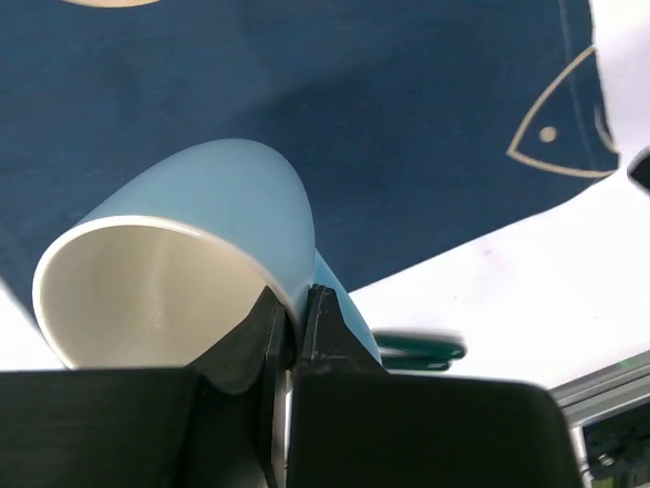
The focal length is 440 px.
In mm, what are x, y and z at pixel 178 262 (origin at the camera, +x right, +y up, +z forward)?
(-62, -8, 183)

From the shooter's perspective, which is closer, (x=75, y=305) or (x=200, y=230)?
(x=200, y=230)

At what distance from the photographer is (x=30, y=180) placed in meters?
0.293

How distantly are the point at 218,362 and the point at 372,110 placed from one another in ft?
0.849

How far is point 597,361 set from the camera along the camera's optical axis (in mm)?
415

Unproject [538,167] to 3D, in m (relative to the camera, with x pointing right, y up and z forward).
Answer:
(0.165, 0.059, 0.337)

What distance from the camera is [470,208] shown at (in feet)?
1.120

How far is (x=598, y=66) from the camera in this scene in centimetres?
31.8

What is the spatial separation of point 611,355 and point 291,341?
0.418 m

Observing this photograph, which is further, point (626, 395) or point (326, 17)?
point (626, 395)

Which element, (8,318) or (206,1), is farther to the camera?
(8,318)

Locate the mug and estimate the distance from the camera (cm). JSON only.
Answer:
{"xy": [200, 231], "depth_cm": 11.5}

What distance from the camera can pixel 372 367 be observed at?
0.078 metres

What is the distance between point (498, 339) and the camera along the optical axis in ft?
1.282

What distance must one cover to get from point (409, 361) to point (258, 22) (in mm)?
288

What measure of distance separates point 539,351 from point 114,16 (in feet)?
1.411

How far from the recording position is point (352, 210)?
12.97 inches

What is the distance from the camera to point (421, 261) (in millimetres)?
351
